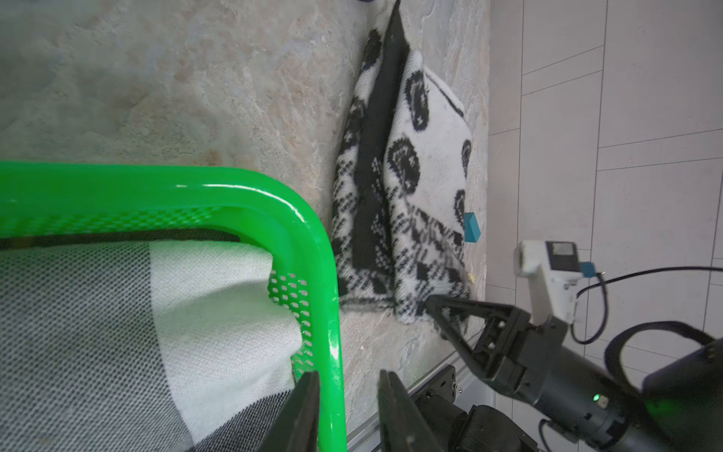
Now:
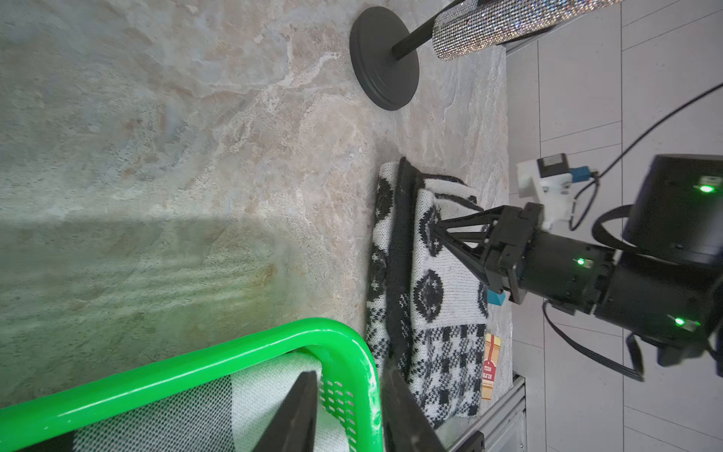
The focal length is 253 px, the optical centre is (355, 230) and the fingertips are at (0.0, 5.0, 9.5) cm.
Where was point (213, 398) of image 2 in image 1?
[122, 264]
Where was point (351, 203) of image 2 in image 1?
[312, 100]
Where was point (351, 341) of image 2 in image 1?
[300, 213]
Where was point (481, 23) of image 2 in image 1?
out of view
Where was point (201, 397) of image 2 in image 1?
[104, 259]
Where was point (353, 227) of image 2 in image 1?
[315, 129]
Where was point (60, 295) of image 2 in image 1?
out of view
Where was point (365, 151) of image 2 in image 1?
[329, 42]
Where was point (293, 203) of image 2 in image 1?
[239, 82]
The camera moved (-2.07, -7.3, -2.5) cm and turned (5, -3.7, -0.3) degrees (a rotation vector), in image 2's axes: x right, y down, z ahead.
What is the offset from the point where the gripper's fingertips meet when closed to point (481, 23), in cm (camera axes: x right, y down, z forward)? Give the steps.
Match in image 1: out of view, so can't triangulate
Depth ~ 21.0 cm
Right of the camera ~ 10.5 cm
Down from the camera ~ -16.2 cm
Offset = (right, down, depth) - fingertips = (10.5, -16.2, 21.0) - (0.0, 5.0, 9.5) = (10.5, -21.2, 11.5) cm
Between the fingers? no
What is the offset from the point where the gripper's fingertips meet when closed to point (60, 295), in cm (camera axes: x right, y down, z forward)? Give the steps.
Match in image 1: out of view, so can't triangulate
Depth ~ 16.1 cm
Right of the camera ~ -18.9 cm
Down from the camera ~ 3.9 cm
Offset = (right, down, depth) - fingertips = (-18.9, 3.9, 16.1) - (0.0, 5.0, 9.5) = (-18.9, -1.1, 6.6) cm
Between the fingers? no
